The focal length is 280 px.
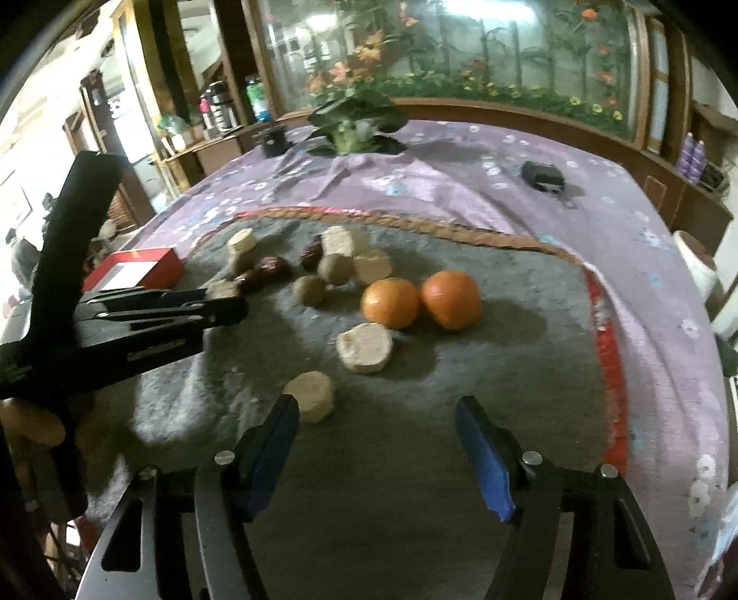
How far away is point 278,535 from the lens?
0.342 ft

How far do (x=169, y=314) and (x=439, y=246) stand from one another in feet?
0.635

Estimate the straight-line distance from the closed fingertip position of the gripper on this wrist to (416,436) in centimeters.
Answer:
2.6

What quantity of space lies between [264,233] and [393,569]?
290mm

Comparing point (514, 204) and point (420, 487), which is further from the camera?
point (514, 204)

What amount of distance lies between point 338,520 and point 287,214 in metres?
0.273

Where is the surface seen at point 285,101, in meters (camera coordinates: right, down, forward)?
(-0.471, -1.234, 1.133)

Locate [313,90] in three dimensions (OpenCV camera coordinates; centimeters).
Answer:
(-29.7, -121.3, 105.0)

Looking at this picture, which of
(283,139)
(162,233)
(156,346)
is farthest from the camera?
(283,139)

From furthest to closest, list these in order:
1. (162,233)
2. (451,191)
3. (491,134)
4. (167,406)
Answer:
1. (491,134)
2. (162,233)
3. (451,191)
4. (167,406)

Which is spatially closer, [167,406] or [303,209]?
[167,406]

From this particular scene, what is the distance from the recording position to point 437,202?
25.8 cm

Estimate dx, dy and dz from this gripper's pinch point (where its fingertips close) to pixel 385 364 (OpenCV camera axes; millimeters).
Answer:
(7, -16, 29)

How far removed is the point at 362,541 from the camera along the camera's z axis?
101mm

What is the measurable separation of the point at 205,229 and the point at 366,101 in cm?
29.3

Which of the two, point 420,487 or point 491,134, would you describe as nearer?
point 420,487

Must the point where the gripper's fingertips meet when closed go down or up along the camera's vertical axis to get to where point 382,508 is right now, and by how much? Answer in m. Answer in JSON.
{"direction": "down", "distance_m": 0.045}

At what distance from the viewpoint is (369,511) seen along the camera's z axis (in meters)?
0.110

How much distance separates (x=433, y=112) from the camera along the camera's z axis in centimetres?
95.2

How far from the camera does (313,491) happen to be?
11.8 cm

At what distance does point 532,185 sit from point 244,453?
1.243 ft

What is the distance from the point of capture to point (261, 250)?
24.3cm

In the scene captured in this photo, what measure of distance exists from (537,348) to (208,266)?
0.292 m

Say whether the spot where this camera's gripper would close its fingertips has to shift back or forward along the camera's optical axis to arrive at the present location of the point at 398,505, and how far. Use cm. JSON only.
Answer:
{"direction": "back", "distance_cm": 1.9}

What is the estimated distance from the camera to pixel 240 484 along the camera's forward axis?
6.4cm

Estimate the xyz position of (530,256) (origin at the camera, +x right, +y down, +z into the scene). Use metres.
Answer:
(0.120, -0.054, 0.187)

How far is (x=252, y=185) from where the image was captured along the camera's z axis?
1.298 ft
